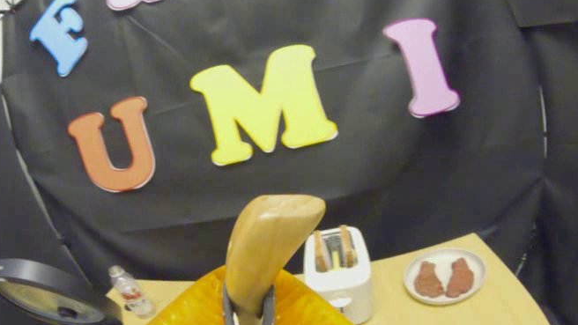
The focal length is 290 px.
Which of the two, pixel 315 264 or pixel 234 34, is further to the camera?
pixel 234 34

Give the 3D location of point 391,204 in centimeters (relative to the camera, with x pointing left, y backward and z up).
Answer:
(-31.3, -81.0, -14.3)

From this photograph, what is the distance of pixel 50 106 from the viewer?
2.365ft

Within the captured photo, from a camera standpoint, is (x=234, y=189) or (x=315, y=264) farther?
(x=234, y=189)

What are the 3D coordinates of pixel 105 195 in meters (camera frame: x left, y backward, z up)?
(0.606, -0.797, -0.129)

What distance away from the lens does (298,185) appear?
0.806m

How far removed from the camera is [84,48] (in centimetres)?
68.3

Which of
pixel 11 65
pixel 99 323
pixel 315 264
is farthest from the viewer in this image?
pixel 11 65

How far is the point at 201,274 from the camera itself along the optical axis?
85.8 centimetres

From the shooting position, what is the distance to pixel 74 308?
1.023 feet

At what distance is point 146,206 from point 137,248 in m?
0.193

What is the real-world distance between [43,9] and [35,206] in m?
0.880

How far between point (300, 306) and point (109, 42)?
971mm

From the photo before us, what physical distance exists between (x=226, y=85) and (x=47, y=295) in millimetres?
722

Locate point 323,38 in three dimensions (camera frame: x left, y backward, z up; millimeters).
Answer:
(-111, -734, 396)

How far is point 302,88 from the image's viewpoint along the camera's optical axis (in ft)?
2.494

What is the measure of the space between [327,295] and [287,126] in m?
0.504

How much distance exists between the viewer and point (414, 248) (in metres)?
0.845

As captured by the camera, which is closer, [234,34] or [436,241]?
[234,34]

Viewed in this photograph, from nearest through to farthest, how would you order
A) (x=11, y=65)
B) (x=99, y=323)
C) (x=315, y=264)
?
(x=99, y=323) < (x=315, y=264) < (x=11, y=65)

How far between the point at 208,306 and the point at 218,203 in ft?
2.441

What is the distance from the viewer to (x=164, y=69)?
29.27 inches

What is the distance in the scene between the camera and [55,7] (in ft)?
2.042
